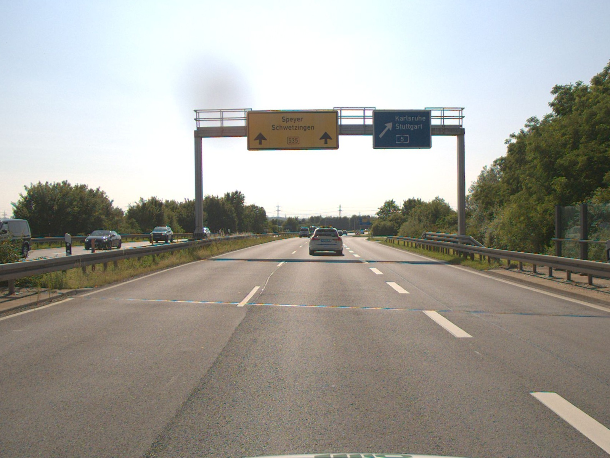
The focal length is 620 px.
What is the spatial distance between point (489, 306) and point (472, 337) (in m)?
3.88

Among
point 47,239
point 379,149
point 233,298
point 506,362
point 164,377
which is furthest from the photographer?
point 47,239

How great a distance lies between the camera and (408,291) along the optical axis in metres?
15.0

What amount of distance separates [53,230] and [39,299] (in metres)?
48.9

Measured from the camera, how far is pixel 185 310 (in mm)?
11378

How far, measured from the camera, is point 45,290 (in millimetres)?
13713

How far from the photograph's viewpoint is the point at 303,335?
884cm

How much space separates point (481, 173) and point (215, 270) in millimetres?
58496

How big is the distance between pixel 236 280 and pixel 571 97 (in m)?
35.7

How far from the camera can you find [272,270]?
71.8 ft

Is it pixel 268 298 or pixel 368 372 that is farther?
pixel 268 298

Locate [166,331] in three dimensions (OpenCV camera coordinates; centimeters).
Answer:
(-201, 142, 901)

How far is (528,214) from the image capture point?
34.7 meters

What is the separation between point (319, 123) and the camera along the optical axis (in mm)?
35279

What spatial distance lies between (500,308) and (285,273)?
9390mm

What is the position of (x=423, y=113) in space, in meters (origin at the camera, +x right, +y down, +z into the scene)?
(6.83, -6.34, 35.20)

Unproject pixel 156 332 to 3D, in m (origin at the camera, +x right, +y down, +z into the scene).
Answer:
(-2.13, 1.41, 8.97)

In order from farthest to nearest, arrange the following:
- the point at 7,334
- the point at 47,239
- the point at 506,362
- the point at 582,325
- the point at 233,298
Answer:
the point at 47,239 > the point at 233,298 > the point at 582,325 > the point at 7,334 > the point at 506,362

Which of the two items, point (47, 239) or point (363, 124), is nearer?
point (363, 124)

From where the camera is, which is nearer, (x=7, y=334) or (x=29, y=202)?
(x=7, y=334)

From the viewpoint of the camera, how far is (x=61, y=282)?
14.2 meters

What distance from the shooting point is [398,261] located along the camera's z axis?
2794 cm

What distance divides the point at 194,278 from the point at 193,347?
10.3m
